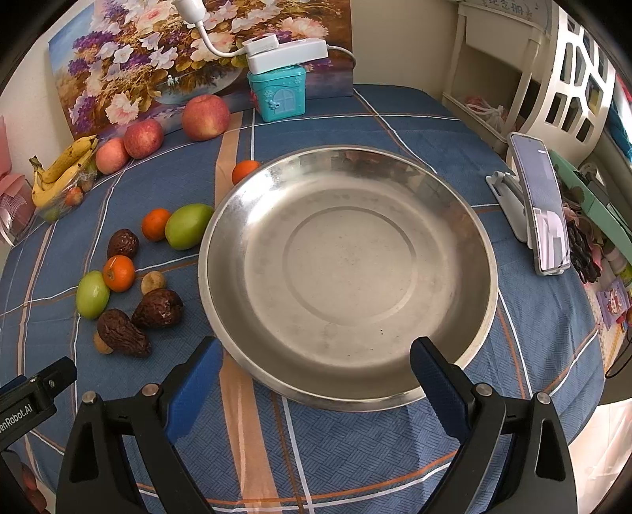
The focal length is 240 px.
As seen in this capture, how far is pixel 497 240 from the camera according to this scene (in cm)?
20.3

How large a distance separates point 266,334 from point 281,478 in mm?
106

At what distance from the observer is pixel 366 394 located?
12.5 centimetres

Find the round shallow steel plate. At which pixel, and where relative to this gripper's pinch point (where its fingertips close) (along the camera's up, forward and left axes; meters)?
(480, 253), offset (0.051, 0.037, -0.135)

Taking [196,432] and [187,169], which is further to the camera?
[187,169]

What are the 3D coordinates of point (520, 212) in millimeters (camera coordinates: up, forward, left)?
(72, 211, -251)

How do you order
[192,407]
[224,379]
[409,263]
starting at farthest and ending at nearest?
[409,263], [224,379], [192,407]

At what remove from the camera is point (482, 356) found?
151 millimetres

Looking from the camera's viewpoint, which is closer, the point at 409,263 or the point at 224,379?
the point at 224,379

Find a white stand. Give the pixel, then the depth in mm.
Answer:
(511, 208), 219 mm

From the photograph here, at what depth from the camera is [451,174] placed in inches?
9.78

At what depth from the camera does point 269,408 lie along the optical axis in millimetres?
144

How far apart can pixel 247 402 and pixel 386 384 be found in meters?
0.09

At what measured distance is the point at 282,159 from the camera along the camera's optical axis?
0.22 m

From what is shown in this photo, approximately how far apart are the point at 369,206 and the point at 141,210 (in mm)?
269

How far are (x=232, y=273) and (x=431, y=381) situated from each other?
158 millimetres

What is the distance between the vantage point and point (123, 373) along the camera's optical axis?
151 millimetres

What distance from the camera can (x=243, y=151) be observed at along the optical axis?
0.27 meters

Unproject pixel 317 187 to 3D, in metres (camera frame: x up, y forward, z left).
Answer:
(0.085, 0.235, -0.003)
